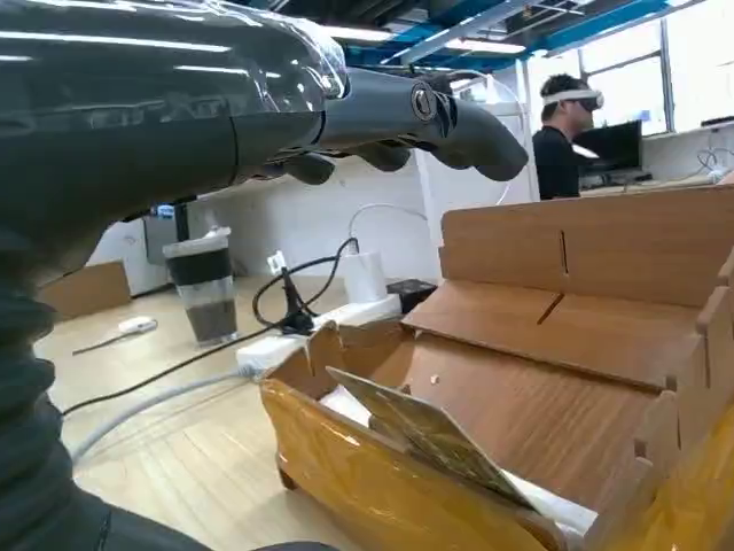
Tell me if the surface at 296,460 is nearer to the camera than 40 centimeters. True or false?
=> true
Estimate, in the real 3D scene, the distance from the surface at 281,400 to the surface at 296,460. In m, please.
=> 0.036 meters
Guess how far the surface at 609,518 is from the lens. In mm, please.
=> 125 millimeters
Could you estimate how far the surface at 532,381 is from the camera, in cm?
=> 24.2 centimeters
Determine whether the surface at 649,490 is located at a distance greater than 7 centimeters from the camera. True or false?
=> true
